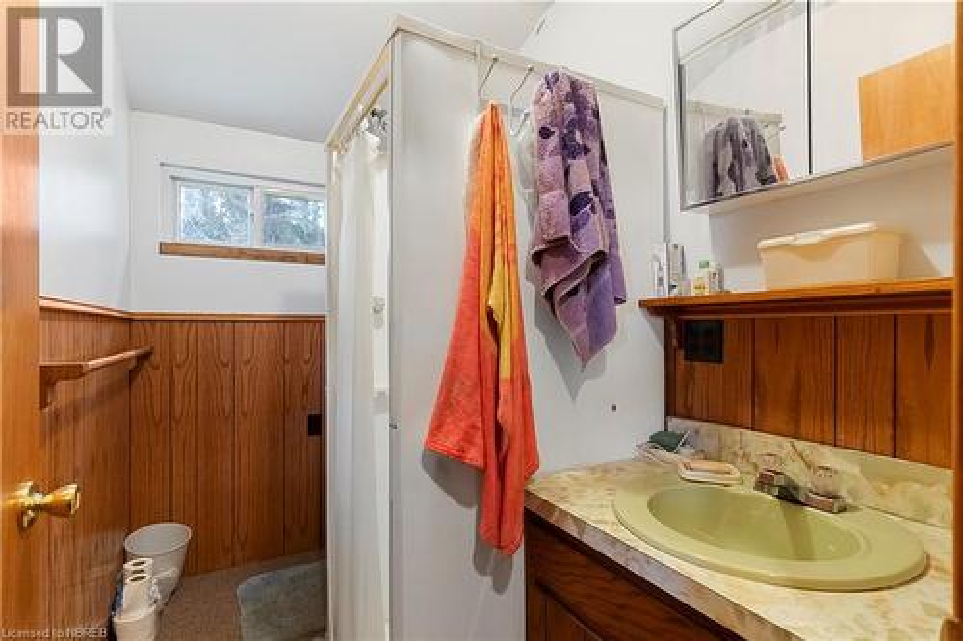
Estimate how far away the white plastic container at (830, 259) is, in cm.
92.6
